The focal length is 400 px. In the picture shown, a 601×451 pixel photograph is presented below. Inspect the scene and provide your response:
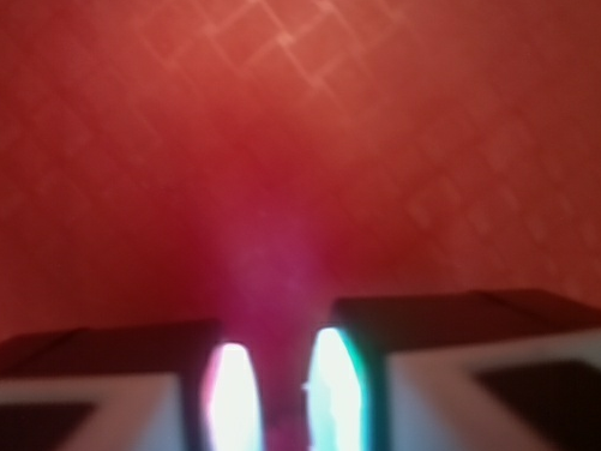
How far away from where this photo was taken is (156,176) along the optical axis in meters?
0.063

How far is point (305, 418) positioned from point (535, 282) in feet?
0.168

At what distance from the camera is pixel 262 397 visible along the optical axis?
0.247ft

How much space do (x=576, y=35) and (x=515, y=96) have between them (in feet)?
0.051

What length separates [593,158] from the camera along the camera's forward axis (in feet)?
0.232

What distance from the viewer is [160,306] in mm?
69

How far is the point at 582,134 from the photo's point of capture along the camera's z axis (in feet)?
0.227

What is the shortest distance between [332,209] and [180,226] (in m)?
0.026

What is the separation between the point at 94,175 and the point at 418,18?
0.190 ft

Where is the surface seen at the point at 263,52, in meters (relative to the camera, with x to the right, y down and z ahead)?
(-0.006, -0.027, 0.060)

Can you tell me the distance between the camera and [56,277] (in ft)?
0.215

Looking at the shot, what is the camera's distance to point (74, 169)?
0.201ft

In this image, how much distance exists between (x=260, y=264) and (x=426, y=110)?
1.49 inches

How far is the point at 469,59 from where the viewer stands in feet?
0.209

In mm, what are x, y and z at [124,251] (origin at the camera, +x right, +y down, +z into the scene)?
(-30, 4, 65)

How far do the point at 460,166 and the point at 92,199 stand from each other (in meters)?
0.062

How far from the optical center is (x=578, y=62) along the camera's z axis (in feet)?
0.216

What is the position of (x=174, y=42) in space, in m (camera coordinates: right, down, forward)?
(-0.019, -0.028, 0.058)
